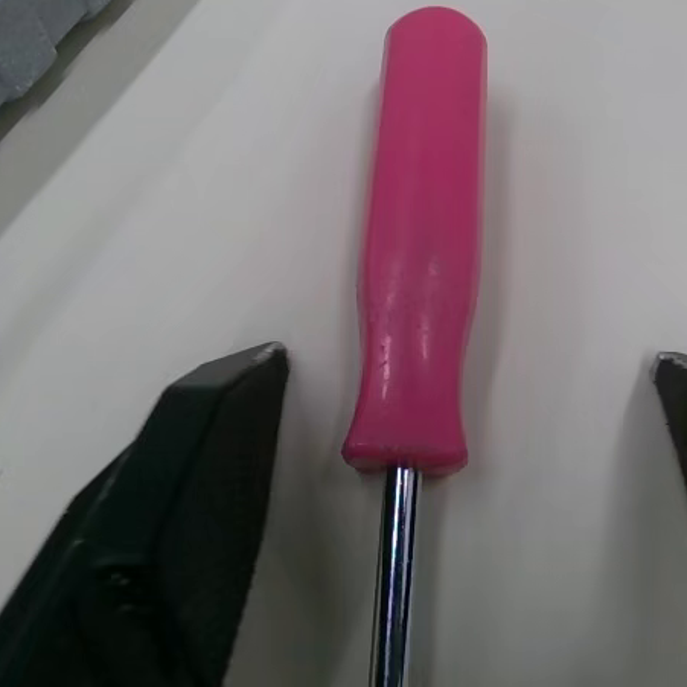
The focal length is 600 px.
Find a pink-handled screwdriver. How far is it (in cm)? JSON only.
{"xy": [419, 264], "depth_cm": 9.2}
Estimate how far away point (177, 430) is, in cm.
6.6
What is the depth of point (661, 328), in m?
0.104
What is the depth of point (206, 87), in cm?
12.2
